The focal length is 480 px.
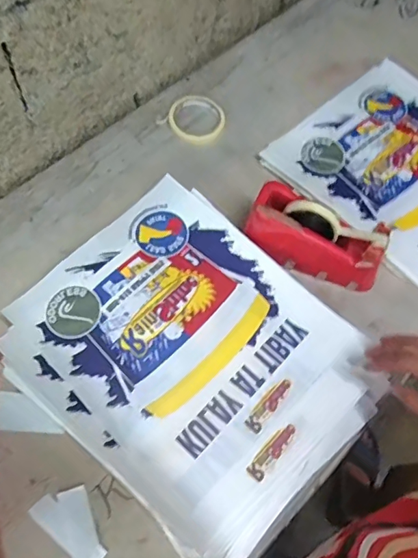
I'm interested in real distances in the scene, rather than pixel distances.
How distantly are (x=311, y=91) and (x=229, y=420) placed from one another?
2.035ft

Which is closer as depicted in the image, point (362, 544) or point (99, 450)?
point (362, 544)

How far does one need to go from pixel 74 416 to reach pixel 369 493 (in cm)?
91.9

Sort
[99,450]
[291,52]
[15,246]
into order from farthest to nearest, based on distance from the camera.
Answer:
[291,52]
[15,246]
[99,450]

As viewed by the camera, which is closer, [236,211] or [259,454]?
[259,454]

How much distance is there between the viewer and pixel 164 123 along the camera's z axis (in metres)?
0.850

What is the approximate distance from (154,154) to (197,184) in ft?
0.303

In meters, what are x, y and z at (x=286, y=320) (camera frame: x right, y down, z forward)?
(0.106, 0.056, 0.658)

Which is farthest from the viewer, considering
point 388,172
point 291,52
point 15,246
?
point 291,52

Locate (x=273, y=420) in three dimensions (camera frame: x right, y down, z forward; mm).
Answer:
(81, 175, 598)

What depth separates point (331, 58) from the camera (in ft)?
3.181

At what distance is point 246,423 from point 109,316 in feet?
0.749

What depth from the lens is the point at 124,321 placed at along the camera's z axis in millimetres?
648

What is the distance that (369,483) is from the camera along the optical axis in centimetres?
122.4

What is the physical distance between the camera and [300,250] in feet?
2.277

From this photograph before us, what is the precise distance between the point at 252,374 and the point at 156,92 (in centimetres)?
59.2

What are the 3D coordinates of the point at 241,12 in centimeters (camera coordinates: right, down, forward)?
(6.7, -54.3, 99.4)

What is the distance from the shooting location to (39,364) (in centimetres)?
61.1

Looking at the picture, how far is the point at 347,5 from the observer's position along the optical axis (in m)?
1.060

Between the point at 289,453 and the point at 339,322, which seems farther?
the point at 339,322

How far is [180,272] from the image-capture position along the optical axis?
26.97 inches

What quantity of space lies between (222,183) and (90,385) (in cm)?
39.2

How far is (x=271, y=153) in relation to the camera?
82.9cm
